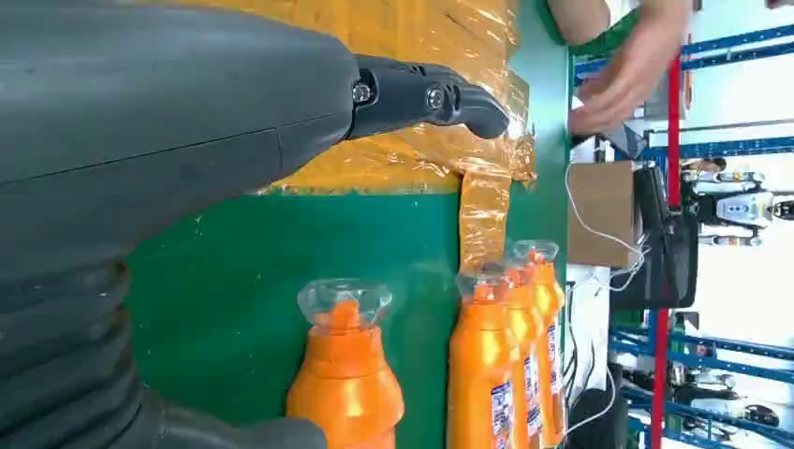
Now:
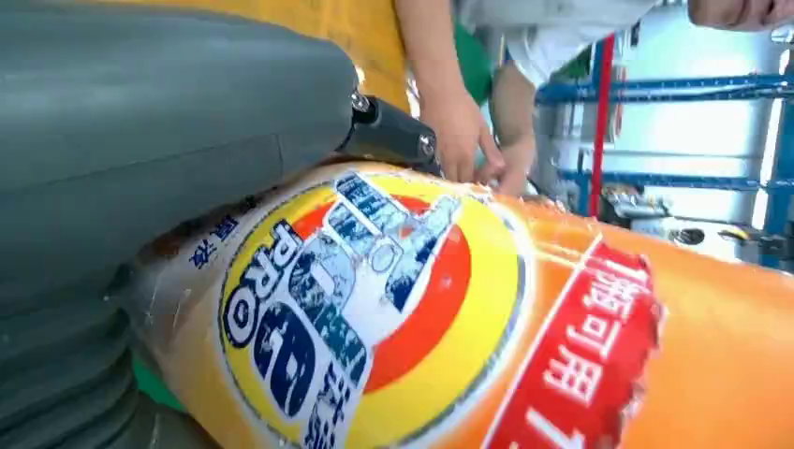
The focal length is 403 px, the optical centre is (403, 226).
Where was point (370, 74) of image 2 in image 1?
[443, 29]
